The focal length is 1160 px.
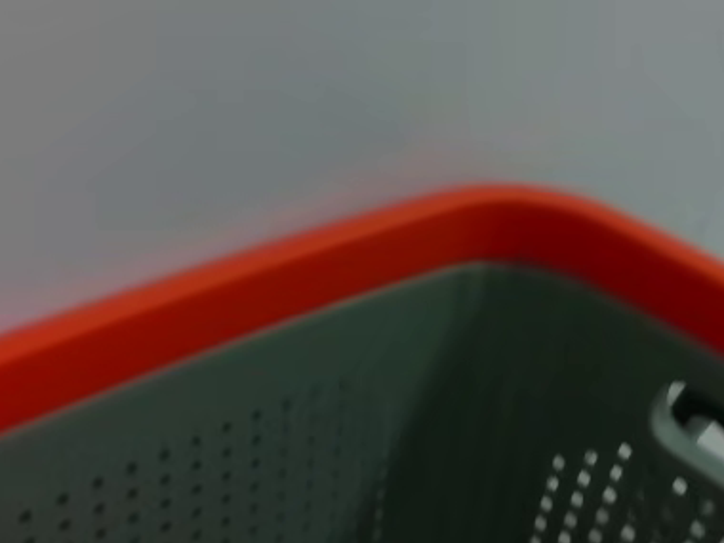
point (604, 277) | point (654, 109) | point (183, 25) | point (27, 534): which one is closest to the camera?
point (183, 25)

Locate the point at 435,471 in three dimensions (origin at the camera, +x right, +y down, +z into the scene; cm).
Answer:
(2.5, 6.9, 39.9)

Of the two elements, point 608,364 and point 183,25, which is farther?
point 608,364

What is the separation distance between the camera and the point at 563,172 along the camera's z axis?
39.5 cm

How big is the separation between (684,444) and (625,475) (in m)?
0.024

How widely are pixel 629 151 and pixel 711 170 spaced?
0.067 metres

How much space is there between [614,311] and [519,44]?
8.5 cm

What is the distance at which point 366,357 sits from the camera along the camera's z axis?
13.84 inches

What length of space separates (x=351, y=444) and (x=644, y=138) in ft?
0.510

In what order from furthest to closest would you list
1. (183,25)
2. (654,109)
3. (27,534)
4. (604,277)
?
1. (654,109)
2. (604,277)
3. (27,534)
4. (183,25)

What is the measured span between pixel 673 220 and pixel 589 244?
0.135m

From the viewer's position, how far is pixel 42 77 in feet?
0.818

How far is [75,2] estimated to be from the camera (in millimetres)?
245

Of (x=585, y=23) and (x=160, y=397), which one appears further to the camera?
(x=585, y=23)

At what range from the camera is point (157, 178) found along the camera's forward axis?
0.927 feet

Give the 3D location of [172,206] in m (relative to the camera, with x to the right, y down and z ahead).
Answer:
(-0.047, -0.016, 0.290)

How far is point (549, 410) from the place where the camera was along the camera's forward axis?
379mm

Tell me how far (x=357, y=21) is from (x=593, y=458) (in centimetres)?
16.7

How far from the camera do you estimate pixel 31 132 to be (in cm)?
25.4

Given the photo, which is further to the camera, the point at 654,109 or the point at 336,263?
the point at 654,109

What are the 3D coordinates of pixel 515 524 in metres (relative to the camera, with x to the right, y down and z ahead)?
(0.054, 0.090, 0.409)

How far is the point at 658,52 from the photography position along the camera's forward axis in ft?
1.299

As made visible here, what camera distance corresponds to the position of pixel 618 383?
0.359 metres
